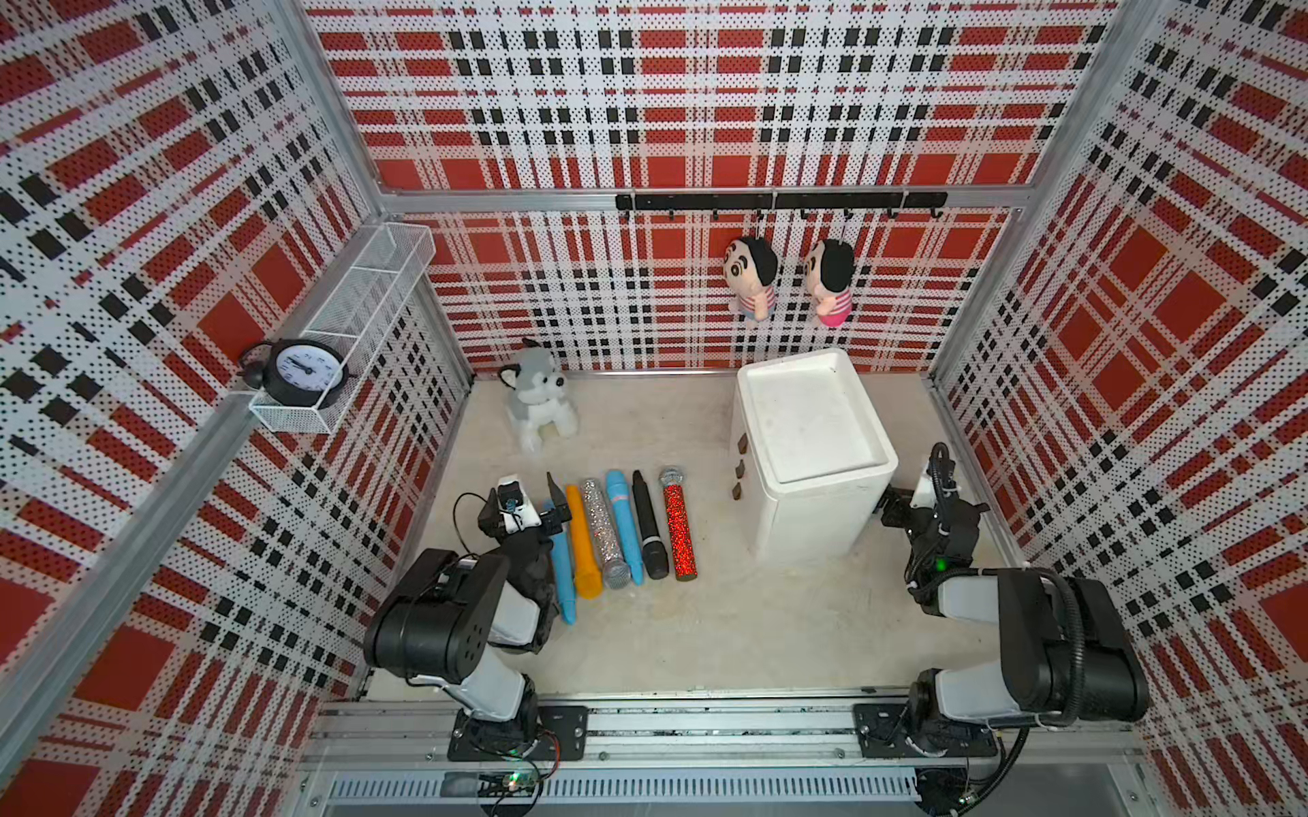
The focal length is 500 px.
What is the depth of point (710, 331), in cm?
121.4
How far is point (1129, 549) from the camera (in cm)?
75.5
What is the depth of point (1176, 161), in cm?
67.5
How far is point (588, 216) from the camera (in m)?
0.966
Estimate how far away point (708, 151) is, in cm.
86.9
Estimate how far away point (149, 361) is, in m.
0.534
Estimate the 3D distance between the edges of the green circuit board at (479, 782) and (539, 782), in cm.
10.7
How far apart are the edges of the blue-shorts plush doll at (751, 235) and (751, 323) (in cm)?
16.6
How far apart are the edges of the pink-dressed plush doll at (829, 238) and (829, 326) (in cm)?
16.9
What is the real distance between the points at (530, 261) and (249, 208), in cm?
46.1
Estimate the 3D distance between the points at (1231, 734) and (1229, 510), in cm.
27.5
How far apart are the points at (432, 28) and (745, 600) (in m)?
1.029
